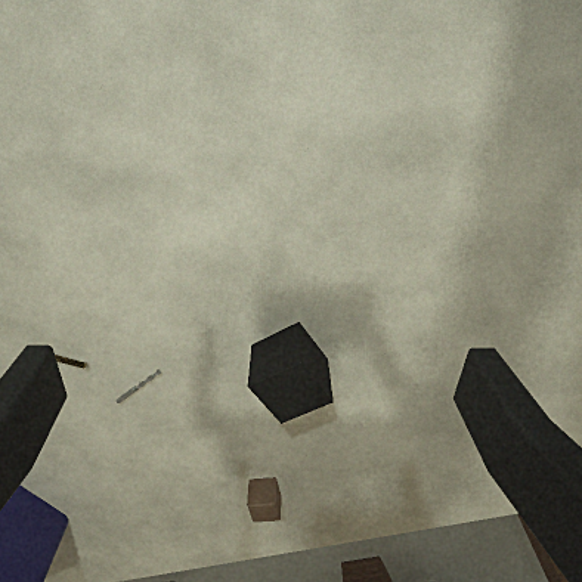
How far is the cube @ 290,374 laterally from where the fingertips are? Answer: 0.8 in to the right
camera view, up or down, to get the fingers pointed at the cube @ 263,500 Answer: down
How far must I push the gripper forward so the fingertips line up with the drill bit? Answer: 6.3 in
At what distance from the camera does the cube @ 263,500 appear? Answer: 14.7 in
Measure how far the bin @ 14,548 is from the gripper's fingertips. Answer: 16.7 in
